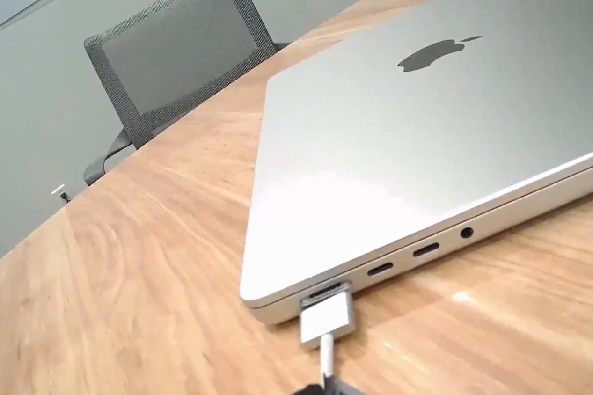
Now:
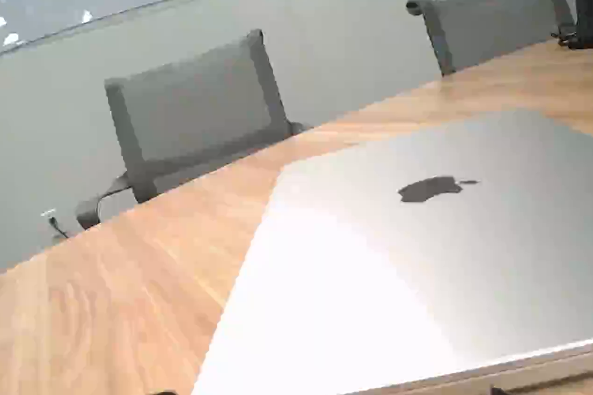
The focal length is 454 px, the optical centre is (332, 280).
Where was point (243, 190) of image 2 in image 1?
[241, 106]
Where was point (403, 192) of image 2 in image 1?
[404, 64]
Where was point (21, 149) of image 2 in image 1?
[17, 132]
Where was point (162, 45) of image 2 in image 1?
out of view
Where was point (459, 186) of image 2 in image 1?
[461, 45]
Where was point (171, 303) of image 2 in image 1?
[192, 212]
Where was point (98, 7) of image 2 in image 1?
out of view
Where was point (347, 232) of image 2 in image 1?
[349, 105]
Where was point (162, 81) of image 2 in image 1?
[139, 28]
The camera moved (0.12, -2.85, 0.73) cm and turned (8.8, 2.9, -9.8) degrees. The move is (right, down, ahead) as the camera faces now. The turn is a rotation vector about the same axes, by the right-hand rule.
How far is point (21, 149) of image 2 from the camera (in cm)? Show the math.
In image 1: (17, 132)
Lens distortion: too large to triangulate
Depth ≈ 182.9 cm
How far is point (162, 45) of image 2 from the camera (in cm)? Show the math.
In image 1: out of view, so can't triangulate
Depth ≈ 201.9 cm
